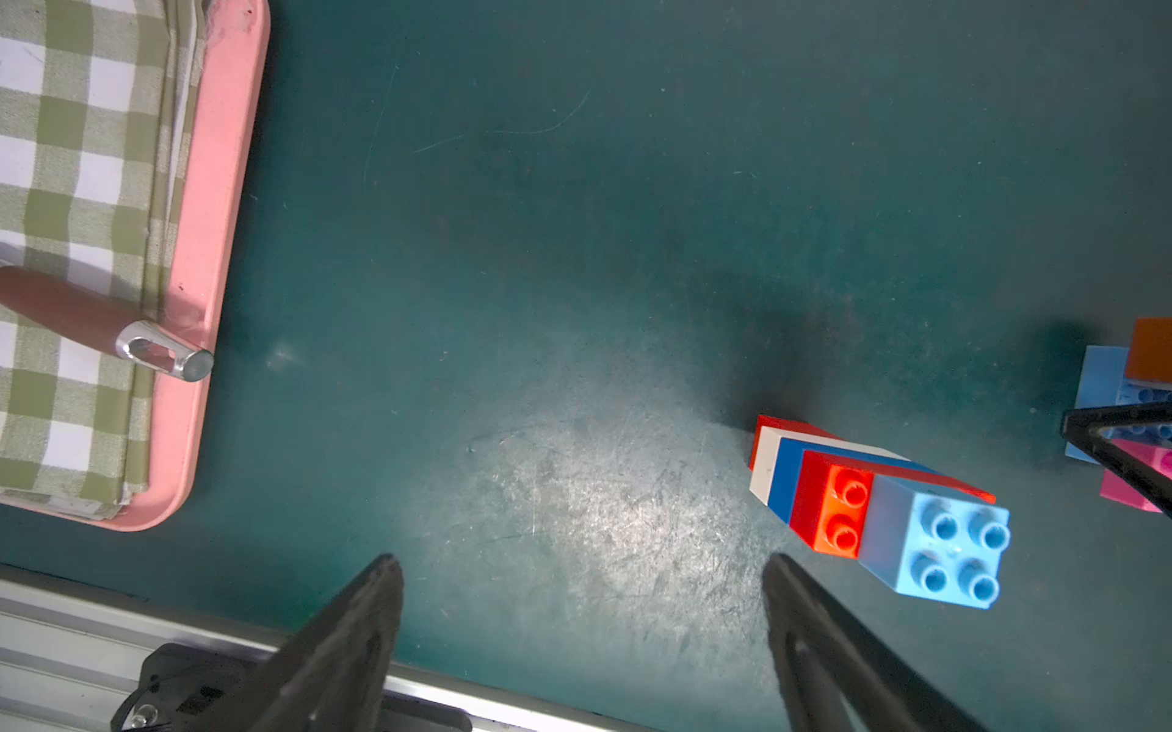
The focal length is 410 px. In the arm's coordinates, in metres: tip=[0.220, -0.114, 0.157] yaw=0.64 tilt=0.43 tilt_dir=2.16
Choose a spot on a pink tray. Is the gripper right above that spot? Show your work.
Pink tray: at (234, 74)
Where the gripper would land: (576, 436)
Gap right in the image ≈ -0.186 m
Gap up in the image ≈ 0.189 m
Image right, in the arm's axes = (cos(yaw), sin(yaw)) = (cos(0.64), sin(0.64)) = (0.802, 0.597)
Image up, in the arm's axes = (-sin(yaw), cos(yaw)) = (-0.597, 0.802)
Move = gap right · image right + gap up · image up = -0.186 · (0.802, 0.597) + 0.189 · (-0.597, 0.802) = (-0.262, 0.041) m
Target = tip + move = (0.220, -0.114) + (-0.262, 0.041) = (-0.042, -0.073) m
Length of the move = √((-0.262)² + 0.041²) = 0.265 m
Lined up (within 0.02 m)? 0.265 ≥ 0.02, so no
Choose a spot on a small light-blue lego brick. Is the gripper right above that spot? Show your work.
Small light-blue lego brick: at (934, 537)
Where the gripper would land: (576, 436)
Gap right in the image ≈ 0.112 m
Gap up in the image ≈ -0.006 m
Image right, in the arm's axes = (cos(yaw), sin(yaw)) = (cos(0.64), sin(0.64)) = (0.802, 0.597)
Image up, in the arm's axes = (-sin(yaw), cos(yaw)) = (-0.597, 0.802)
Move = gap right · image right + gap up · image up = 0.112 · (0.802, 0.597) + (-0.006) · (-0.597, 0.802) = (0.093, 0.062) m
Target = tip + move = (0.220, -0.114) + (0.093, 0.062) = (0.313, -0.052) m
Length of the move = √(0.093² + 0.062²) = 0.112 m
Lined up (within 0.02 m)? 0.112 ≥ 0.02, so no
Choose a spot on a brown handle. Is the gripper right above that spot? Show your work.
Brown handle: at (99, 311)
Where the gripper would land: (576, 436)
Gap right in the image ≈ -0.247 m
Gap up in the image ≈ 0.068 m
Image right, in the arm's axes = (cos(yaw), sin(yaw)) = (cos(0.64), sin(0.64)) = (0.802, 0.597)
Image up, in the arm's axes = (-sin(yaw), cos(yaw)) = (-0.597, 0.802)
Move = gap right · image right + gap up · image up = -0.247 · (0.802, 0.597) + 0.068 · (-0.597, 0.802) = (-0.239, -0.093) m
Target = tip + move = (0.220, -0.114) + (-0.239, -0.093) = (-0.019, -0.207) m
Length of the move = √((-0.239)² + (-0.093)²) = 0.256 m
Lined up (within 0.02 m)? 0.256 ≥ 0.02, so no
